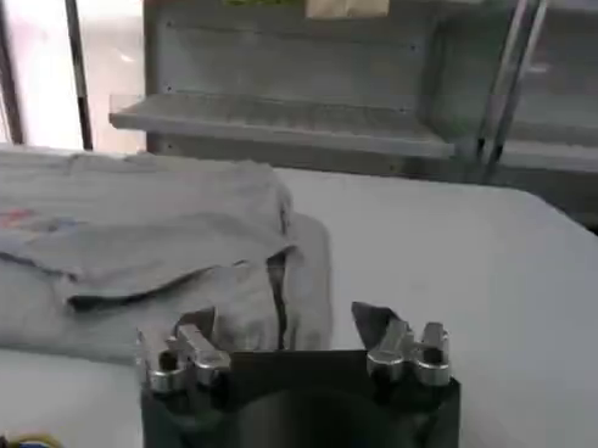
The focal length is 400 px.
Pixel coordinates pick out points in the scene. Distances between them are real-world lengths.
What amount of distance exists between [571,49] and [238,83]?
41.65 inches

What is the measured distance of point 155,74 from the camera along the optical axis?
4.431 feet

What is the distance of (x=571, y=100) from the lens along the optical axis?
53.79 inches

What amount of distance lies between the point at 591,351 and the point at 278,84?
1.26 metres

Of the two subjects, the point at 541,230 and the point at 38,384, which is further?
the point at 541,230

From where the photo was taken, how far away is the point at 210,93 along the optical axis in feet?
4.51

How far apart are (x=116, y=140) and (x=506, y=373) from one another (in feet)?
5.55

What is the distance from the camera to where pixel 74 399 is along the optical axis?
186mm

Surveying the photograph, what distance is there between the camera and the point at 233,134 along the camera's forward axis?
105.5 centimetres

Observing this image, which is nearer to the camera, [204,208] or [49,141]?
[204,208]

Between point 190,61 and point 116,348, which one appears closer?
point 116,348

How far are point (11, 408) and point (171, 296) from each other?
0.11m

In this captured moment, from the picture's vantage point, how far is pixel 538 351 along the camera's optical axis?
0.856ft

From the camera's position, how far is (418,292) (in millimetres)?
308

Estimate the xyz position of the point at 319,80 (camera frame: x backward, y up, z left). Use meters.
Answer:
(-1.361, 0.477, -0.067)

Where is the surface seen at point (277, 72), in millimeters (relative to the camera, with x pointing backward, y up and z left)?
(-1350, 504, 75)

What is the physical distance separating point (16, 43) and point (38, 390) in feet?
6.11

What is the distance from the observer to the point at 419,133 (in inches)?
45.75

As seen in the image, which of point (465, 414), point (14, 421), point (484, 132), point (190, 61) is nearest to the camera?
point (14, 421)

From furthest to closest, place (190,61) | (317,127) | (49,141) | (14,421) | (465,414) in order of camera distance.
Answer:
(49,141) → (190,61) → (317,127) → (465,414) → (14,421)

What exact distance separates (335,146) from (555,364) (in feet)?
2.84

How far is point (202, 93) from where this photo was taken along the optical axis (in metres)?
1.37

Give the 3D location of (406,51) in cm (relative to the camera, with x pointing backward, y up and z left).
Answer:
(-132.4, 55.4, -34.2)
